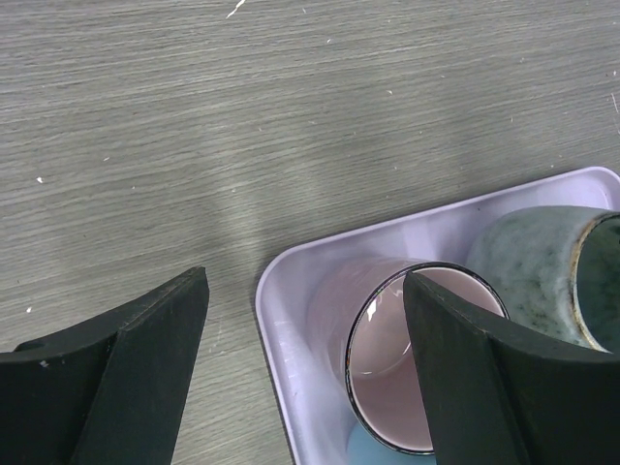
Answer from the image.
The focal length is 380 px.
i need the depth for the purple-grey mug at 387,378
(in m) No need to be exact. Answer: approx. 0.25 m
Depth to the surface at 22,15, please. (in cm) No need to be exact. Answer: approx. 21 cm
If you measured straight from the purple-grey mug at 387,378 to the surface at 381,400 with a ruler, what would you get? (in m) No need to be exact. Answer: approx. 0.03 m
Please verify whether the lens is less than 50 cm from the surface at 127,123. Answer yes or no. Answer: yes
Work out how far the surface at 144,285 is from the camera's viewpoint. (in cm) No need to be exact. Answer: approx. 22 cm
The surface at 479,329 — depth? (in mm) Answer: approx. 87 mm
